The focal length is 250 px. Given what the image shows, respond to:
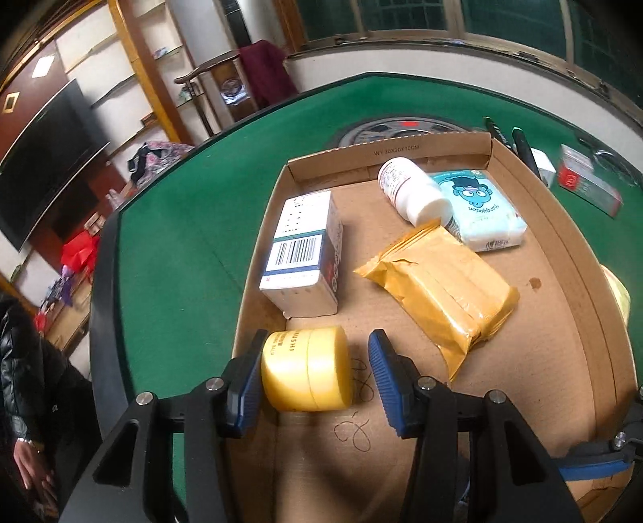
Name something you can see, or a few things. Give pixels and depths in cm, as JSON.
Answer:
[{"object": "yellow jar", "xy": [308, 368], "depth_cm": 9.4}]

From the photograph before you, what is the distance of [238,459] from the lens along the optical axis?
0.081m

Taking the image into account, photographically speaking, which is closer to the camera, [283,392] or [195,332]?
[283,392]

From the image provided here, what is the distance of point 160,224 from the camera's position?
0.297 meters

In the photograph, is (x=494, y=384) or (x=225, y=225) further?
(x=225, y=225)

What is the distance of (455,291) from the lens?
0.350ft

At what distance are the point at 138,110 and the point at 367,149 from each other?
6.829 ft

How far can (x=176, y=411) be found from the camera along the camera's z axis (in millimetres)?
64

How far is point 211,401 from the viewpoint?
0.067m

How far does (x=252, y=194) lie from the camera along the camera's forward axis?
0.877ft

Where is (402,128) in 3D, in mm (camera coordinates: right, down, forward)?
(116, -200, 294)

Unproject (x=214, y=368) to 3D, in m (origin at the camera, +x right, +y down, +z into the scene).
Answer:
(-0.073, 0.068, 0.148)

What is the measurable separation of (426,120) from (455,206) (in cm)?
25.3

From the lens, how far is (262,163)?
1.031 ft

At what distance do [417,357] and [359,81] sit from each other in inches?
29.74

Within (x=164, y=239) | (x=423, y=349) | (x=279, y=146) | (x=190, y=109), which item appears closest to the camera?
(x=423, y=349)

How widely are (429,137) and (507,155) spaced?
0.075 m

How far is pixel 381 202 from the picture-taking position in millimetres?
198
